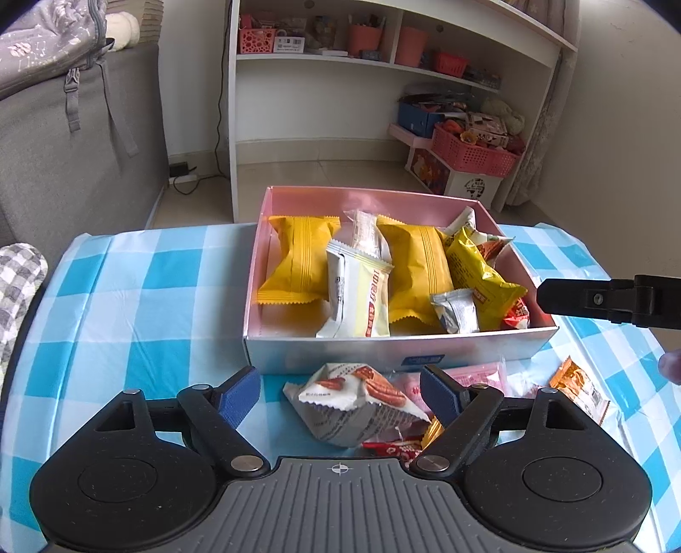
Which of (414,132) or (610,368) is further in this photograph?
(414,132)

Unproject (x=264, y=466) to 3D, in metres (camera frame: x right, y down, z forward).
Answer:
(-0.017, 0.038, 0.062)

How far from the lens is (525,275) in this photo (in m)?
0.273

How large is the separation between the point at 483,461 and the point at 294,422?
16.8 cm

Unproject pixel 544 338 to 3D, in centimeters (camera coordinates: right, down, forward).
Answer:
(17.5, 3.8, 23.3)

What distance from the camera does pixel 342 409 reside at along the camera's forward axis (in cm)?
15.8

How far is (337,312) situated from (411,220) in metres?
0.195

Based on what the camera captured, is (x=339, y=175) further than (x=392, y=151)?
No

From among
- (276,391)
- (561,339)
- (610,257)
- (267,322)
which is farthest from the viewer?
(610,257)

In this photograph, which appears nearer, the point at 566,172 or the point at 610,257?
the point at 610,257

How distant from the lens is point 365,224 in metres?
0.309

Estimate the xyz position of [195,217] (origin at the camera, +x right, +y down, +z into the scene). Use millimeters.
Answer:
(-432, -227, 851)

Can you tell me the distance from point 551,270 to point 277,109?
1052 mm

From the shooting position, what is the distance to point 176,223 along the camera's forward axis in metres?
0.814

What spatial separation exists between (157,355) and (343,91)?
1155mm

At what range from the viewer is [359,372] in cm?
17.8

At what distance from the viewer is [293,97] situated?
0.993 metres

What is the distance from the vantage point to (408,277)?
0.842 ft

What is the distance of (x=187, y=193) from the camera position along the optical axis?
938 mm

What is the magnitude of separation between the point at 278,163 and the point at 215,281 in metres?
1.006

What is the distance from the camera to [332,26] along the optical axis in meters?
0.753

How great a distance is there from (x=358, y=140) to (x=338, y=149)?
0.093m

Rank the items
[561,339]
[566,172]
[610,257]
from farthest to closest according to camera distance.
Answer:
[566,172] > [610,257] > [561,339]
